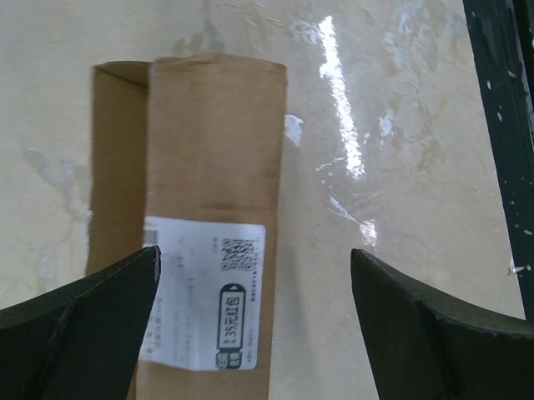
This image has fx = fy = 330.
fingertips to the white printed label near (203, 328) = 5.0 cm
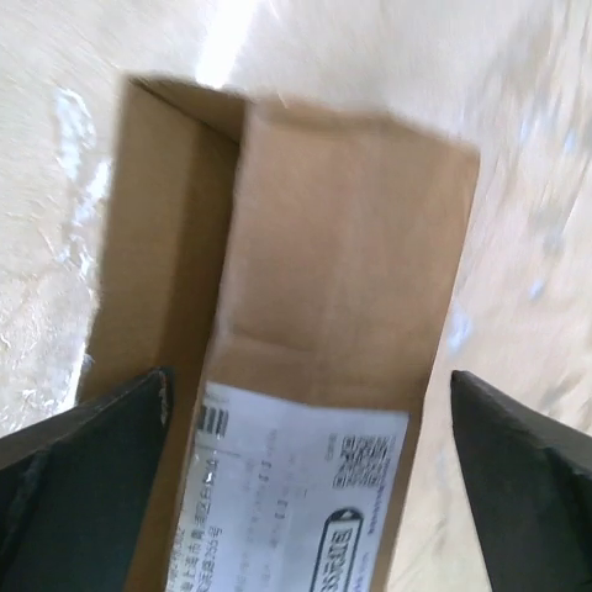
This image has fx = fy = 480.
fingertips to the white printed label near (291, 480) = 3.0 cm
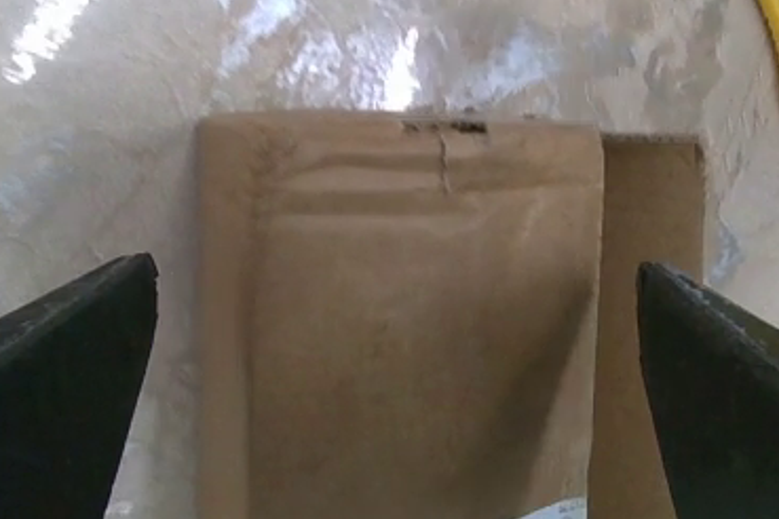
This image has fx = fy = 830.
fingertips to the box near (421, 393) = 2.1 cm
